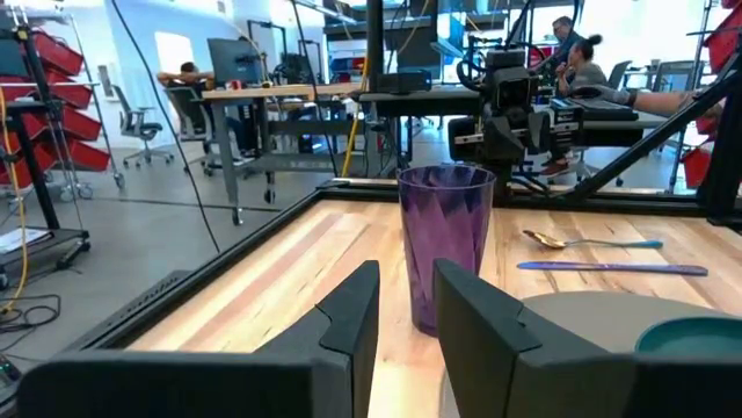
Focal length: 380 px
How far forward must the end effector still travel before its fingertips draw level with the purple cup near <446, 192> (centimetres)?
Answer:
Estimated 20.5cm.
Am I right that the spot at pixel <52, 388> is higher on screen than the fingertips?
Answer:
No.
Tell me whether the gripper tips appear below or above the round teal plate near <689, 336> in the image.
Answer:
In the image, the gripper tips are above the round teal plate near <689, 336>.
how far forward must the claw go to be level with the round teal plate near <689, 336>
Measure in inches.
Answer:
7.0in in the pointing direction.
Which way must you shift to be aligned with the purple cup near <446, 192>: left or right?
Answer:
Right, as far as I can tell.
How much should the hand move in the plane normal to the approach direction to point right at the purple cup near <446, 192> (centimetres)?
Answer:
Go 5.0cm right and 3.5cm down.
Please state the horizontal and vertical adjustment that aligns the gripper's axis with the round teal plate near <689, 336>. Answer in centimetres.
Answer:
It's 27.0cm right and 16.1cm down.
